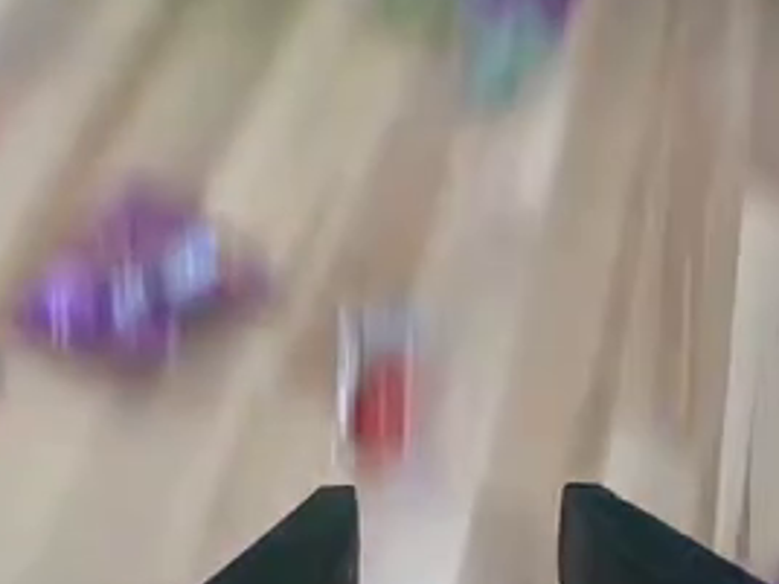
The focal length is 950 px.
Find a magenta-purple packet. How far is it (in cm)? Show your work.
Pixel: (149, 274)
Edges: (67, 351), (213, 227)
Apparent size = sqrt((213 - 67)^2 + (351 - 227)^2) = 192 px
Real size ≈ 7.6 cm
Depth = focal length * real size / apparent size = 950 * 7.6 / 192 = 37.6 cm
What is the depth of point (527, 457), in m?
0.345
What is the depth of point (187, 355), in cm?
34.4
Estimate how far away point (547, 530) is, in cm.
33.2
